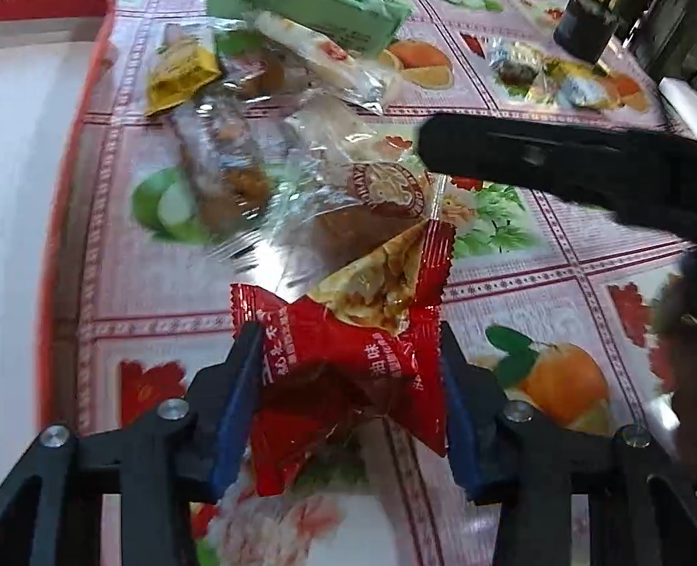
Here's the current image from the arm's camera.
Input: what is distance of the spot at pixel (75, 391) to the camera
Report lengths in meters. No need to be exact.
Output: 0.14
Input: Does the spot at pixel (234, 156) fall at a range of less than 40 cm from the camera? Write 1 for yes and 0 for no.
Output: 1
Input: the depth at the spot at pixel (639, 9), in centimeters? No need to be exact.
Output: 124
